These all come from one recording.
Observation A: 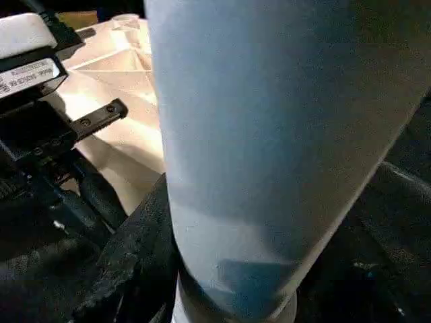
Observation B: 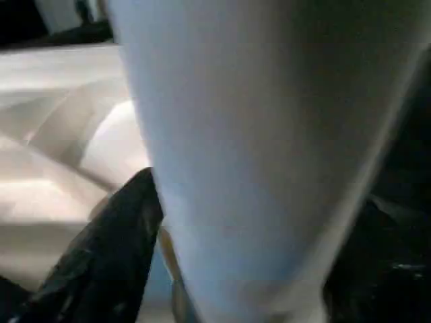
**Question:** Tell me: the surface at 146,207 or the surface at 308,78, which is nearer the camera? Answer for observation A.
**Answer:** The surface at 308,78.

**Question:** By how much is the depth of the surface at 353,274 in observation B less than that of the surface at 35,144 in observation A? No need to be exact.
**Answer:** 9 cm.

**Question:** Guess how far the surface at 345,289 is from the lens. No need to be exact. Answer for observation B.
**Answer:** 6 cm.

